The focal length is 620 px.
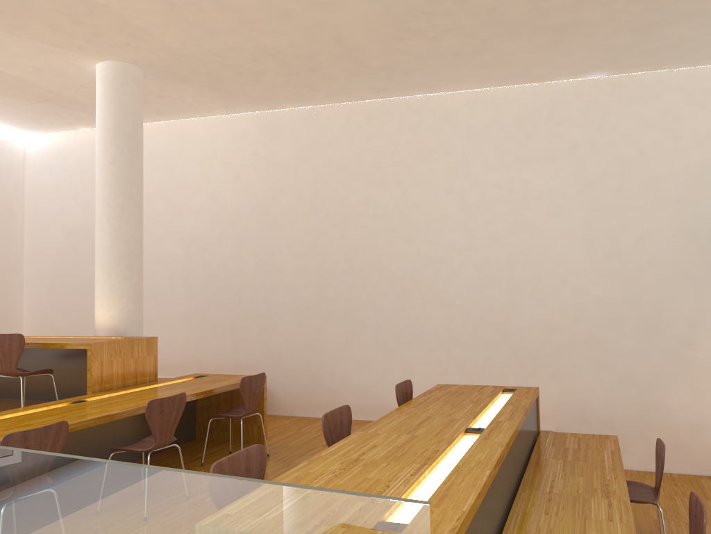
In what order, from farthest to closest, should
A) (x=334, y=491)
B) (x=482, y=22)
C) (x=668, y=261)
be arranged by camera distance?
(x=668, y=261), (x=482, y=22), (x=334, y=491)

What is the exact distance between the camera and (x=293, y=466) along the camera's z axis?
4.76 m

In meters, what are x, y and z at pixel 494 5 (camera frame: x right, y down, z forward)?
(1.04, -1.95, 4.60)

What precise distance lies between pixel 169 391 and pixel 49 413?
1002mm

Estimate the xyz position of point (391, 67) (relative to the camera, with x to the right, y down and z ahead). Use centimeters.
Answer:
(34, -187, 580)

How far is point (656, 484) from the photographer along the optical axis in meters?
3.73

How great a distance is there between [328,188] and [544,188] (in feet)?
7.54

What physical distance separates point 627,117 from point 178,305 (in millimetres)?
5320

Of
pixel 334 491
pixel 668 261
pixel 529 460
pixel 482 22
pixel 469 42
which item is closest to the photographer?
pixel 334 491

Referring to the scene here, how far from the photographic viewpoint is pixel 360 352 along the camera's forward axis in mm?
6585

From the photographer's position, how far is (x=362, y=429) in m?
3.19

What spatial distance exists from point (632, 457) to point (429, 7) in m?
4.29

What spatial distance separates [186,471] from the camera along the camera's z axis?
1.83 m

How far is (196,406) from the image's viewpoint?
5.77m

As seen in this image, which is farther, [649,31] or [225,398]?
[225,398]

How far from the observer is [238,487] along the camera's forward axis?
1745 millimetres

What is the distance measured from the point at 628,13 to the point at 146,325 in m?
6.10

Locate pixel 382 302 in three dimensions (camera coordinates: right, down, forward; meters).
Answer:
(0.29, 0.37, 6.52)

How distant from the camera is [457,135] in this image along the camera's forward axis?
249 inches

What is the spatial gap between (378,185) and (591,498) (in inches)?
166

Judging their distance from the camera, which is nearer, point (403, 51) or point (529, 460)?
point (529, 460)

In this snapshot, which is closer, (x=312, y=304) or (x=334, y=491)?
(x=334, y=491)

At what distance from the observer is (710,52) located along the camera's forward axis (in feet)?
17.3
